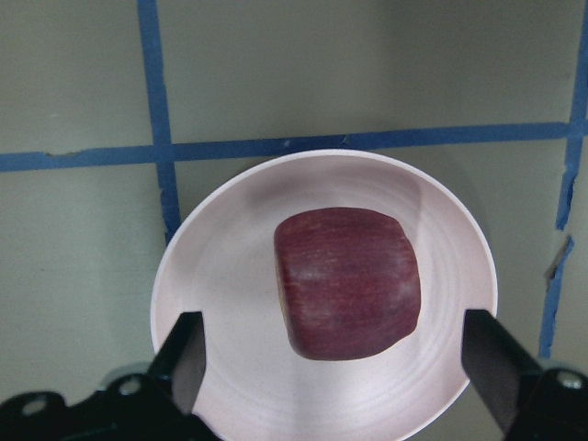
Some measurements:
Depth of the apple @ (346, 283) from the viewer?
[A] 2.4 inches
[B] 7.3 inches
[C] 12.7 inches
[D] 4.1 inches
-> [B] 7.3 inches
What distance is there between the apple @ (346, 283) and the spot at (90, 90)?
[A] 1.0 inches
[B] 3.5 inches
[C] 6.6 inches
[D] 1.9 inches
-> [C] 6.6 inches
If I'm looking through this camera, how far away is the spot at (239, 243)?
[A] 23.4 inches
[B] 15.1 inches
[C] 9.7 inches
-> [C] 9.7 inches
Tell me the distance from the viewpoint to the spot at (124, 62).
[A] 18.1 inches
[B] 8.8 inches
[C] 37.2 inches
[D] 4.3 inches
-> [B] 8.8 inches
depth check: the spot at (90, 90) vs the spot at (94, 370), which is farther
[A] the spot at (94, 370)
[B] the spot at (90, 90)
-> [A] the spot at (94, 370)
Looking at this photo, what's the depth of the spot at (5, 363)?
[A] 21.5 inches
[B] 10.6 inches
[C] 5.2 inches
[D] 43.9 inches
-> [B] 10.6 inches
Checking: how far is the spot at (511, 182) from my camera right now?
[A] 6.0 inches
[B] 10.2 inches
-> [B] 10.2 inches
